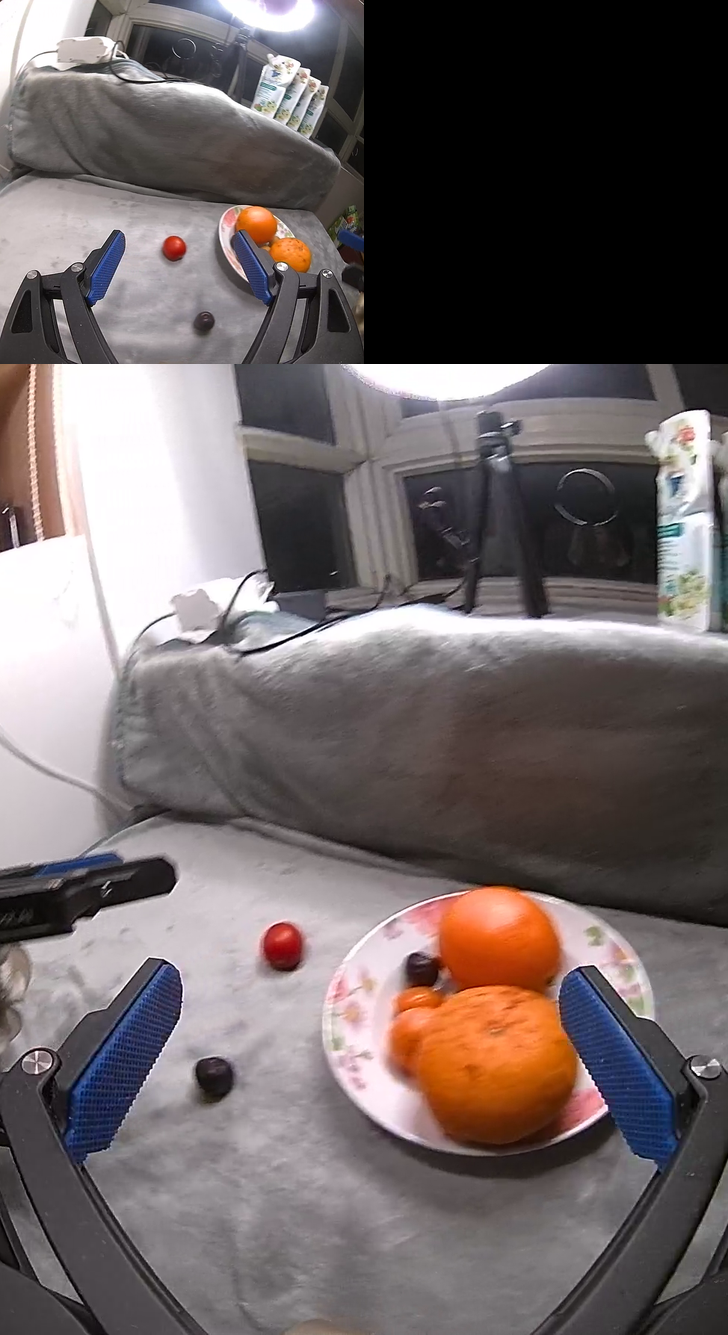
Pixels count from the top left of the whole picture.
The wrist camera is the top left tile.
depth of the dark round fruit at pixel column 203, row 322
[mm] 143 millimeters.
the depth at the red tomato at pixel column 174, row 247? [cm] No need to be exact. 21 centimeters.
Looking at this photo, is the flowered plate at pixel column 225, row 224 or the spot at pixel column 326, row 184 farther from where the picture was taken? The spot at pixel column 326, row 184.
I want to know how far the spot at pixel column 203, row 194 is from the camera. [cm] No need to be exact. 35 centimeters.
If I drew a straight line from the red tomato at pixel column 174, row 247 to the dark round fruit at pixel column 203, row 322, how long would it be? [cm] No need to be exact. 11 centimeters.
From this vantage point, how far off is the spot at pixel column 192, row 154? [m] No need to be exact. 0.28 meters.
